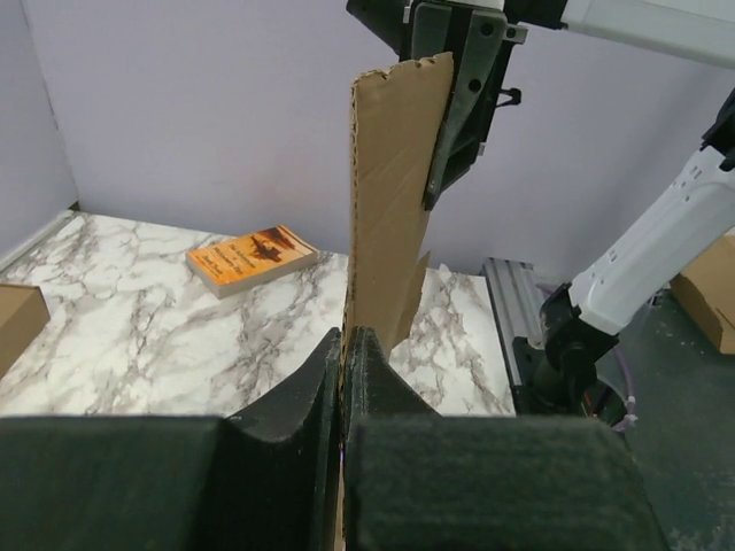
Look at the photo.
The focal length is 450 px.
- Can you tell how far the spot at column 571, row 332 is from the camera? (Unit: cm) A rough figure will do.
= 49
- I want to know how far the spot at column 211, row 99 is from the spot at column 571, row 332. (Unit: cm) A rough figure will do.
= 61
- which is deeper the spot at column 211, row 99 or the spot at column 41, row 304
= spot at column 211, row 99
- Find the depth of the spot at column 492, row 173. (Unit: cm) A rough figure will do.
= 73
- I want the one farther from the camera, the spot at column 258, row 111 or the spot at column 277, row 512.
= spot at column 258, row 111
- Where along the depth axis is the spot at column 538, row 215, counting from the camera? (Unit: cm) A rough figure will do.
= 77
